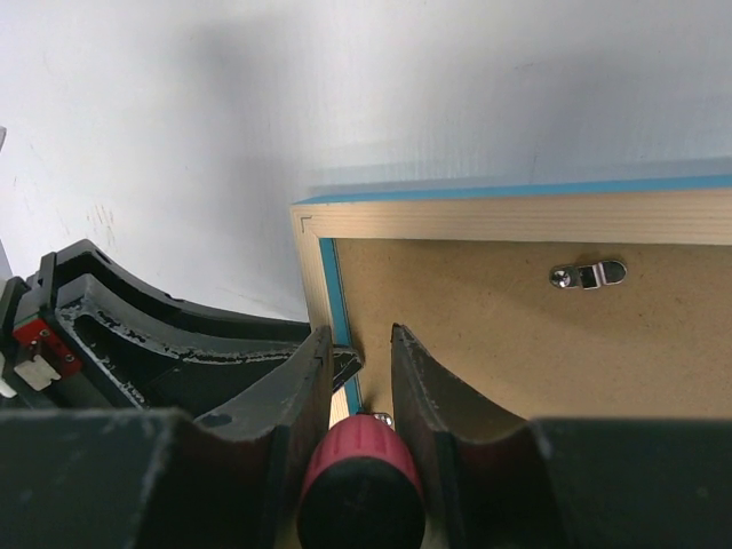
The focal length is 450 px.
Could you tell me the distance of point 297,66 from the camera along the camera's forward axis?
0.612 feet

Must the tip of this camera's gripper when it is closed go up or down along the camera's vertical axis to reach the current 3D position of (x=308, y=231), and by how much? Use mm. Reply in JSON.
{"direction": "up", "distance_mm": 38}

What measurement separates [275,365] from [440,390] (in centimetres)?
9.9

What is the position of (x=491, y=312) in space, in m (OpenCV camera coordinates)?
(0.045, 0.012, 0.162)

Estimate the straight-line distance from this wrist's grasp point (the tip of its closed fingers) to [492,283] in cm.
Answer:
4.9

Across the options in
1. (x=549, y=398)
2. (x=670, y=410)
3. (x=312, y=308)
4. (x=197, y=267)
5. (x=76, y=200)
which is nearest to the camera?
(x=670, y=410)

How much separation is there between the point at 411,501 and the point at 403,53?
0.475 ft

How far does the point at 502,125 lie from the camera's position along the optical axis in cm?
14.7

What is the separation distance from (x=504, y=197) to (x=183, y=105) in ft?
0.615

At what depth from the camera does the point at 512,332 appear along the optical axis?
0.525 ft

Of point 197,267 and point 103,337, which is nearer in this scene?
point 103,337

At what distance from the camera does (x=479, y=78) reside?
14.6 centimetres

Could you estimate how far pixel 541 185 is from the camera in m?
0.143

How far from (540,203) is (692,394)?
0.242 feet

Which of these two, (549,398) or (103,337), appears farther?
(549,398)

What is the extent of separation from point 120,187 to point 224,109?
132mm

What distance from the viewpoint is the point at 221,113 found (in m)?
0.223

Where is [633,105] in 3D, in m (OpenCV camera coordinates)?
(0.075, -0.049, 0.124)

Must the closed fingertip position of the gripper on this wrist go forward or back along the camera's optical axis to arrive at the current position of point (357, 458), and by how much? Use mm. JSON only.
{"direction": "back", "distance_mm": 71}

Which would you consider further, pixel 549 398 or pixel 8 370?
pixel 549 398

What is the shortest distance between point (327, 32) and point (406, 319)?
0.387 feet

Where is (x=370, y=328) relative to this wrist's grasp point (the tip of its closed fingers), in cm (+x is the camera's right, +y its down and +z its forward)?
(0.2, 0.4, 5.0)

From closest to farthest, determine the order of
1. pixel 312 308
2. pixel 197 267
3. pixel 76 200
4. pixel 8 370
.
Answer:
1. pixel 8 370
2. pixel 312 308
3. pixel 197 267
4. pixel 76 200

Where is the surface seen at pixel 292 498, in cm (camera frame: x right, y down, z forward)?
(-1.2, 3.4, 6.9)

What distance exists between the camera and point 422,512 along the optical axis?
0.074 metres

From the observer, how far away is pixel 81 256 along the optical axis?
6.11 inches

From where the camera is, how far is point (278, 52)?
0.624 ft
